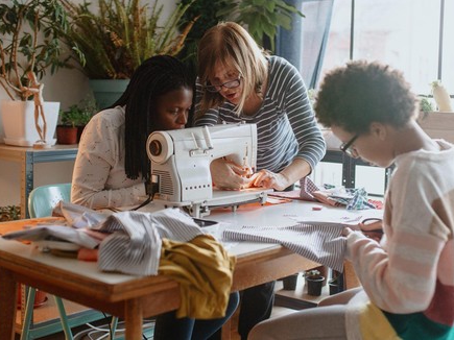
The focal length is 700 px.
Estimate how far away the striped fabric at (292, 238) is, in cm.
177.8
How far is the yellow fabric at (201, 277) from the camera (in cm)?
148.0
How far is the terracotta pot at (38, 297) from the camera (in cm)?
321.1
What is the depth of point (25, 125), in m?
3.088
